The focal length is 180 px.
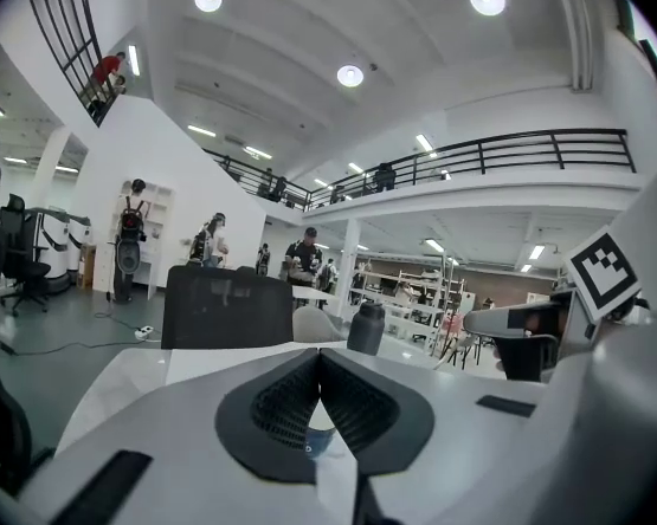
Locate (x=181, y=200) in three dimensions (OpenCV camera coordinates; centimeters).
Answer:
(-246.4, -106.4, 239.2)

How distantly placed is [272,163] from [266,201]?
355.6cm

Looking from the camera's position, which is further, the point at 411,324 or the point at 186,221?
the point at 411,324

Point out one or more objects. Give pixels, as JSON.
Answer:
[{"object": "cup", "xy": [315, 441]}]

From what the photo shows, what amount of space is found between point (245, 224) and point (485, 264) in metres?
7.16

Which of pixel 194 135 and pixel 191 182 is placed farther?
pixel 194 135

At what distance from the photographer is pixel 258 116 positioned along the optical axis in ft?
15.36

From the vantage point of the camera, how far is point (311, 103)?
416.8 cm

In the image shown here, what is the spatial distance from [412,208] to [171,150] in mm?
4231

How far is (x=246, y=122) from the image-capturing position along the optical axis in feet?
16.13

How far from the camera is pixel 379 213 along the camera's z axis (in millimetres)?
3263

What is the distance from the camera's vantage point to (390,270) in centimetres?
552.6

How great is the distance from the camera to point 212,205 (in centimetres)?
275.4

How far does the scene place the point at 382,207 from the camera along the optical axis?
319.5cm

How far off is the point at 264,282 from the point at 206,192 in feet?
10.10

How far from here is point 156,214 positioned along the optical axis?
2143 millimetres

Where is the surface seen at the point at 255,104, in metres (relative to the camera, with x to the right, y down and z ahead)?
(-2.208, -4.930, 4.209)
